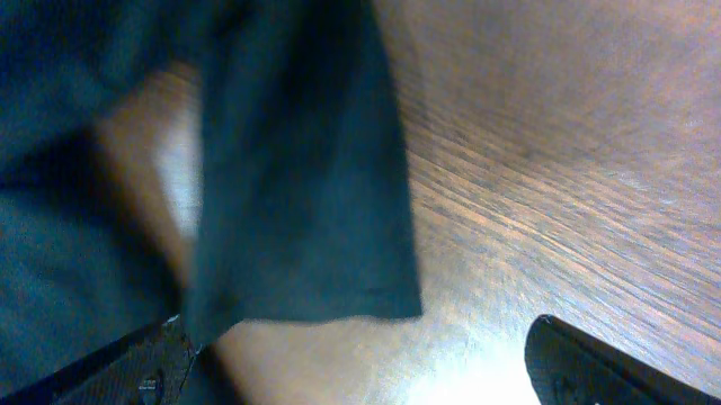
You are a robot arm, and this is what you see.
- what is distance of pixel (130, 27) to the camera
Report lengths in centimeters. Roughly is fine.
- roughly 16 cm
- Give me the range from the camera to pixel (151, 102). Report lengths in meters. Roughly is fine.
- roughly 0.19 m
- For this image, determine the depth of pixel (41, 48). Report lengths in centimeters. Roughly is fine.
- roughly 15 cm
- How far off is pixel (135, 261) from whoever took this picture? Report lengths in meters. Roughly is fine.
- roughly 0.18 m
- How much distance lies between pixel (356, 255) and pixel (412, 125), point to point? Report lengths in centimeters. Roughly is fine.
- roughly 6 cm
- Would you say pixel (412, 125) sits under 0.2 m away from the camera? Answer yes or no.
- yes
